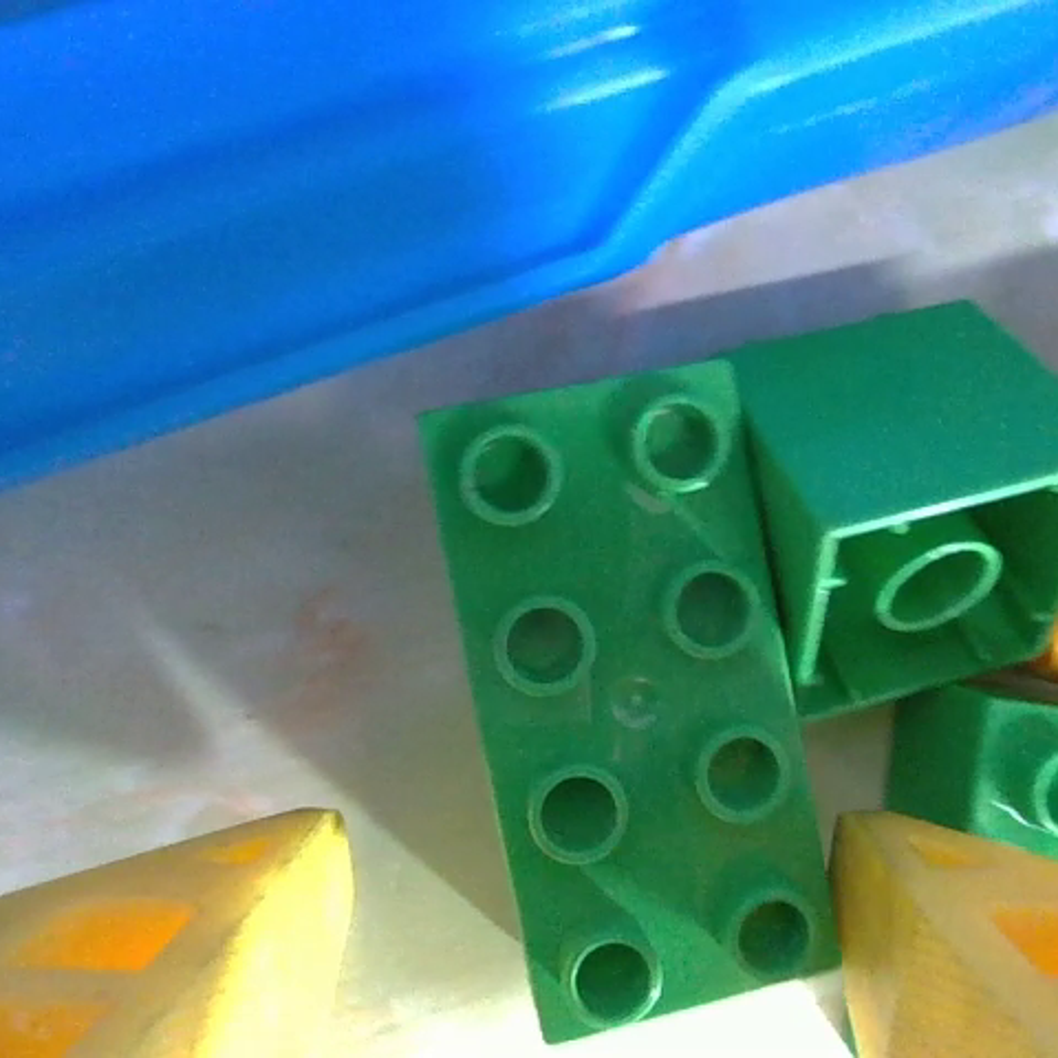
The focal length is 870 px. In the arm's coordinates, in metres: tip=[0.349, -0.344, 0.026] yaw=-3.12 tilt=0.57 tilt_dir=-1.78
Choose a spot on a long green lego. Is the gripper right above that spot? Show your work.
Long green lego: at (622, 750)
Going straight down, the gripper lands at: (587, 799)
Offset right in the picture ≈ 0.002 m
Offset up in the picture ≈ 0.008 m
Picture right, in the arm's axes = (cos(yaw), sin(yaw)) = (cos(-3.12), sin(-3.12)) = (-1.000, -0.022)
Picture up, in the arm's axes = (-sin(yaw), cos(yaw)) = (0.022, -1.000)
Move = offset right · picture right + offset up · picture up = 0.002 · (-1.000, -0.022) + 0.008 · (0.022, -1.000) = (-0.002, -0.008) m
Goal = tip + move = (0.349, -0.344) + (-0.002, -0.008) = (0.347, -0.352) m
Length of the move = √((-0.002)² + (-0.008)²) = 0.008 m
Lined up (within 0.02 m)? 0.008 < 0.02, so yes
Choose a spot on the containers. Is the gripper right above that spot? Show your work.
Containers: at (314, 177)
Going straight down, the gripper lands at: (587, 799)
Offset right in the picture ≈ -0.022 m
Offset up in the picture ≈ 0.046 m
Picture right, in the arm's axes = (cos(yaw), sin(yaw)) = (cos(-3.12), sin(-3.12)) = (-1.000, -0.022)
Picture up, in the arm's axes = (-sin(yaw), cos(yaw)) = (0.022, -1.000)
Move = offset right · picture right + offset up · picture up = -0.022 · (-1.000, -0.022) + 0.046 · (0.022, -1.000) = (0.023, -0.046) m
Goal = tip + move = (0.349, -0.344) + (0.023, -0.046) = (0.372, -0.390) m
Length of the move = √(0.023² + (-0.046)²) = 0.051 m
Lined up (within 0.02 m)? 0.051 ≥ 0.02, so no
